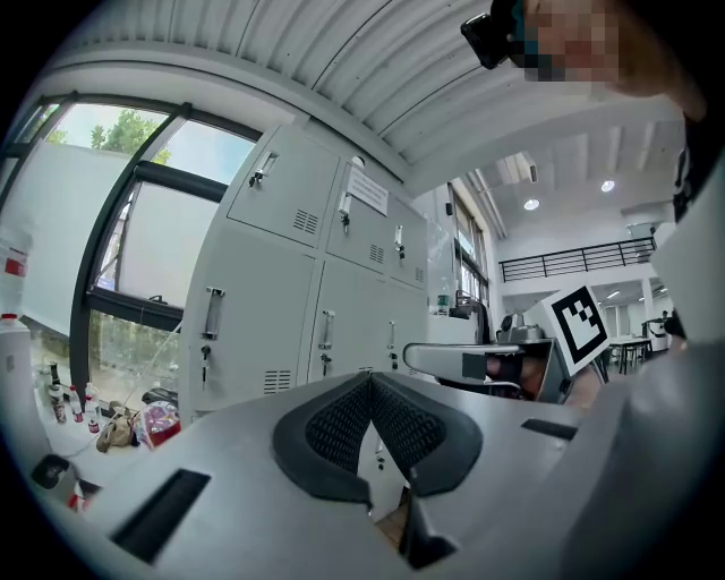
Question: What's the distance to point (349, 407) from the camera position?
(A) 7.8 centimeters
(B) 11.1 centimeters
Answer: A

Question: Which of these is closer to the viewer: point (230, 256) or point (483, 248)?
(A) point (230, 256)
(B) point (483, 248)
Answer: A

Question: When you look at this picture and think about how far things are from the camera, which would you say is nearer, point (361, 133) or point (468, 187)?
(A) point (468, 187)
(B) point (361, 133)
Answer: B

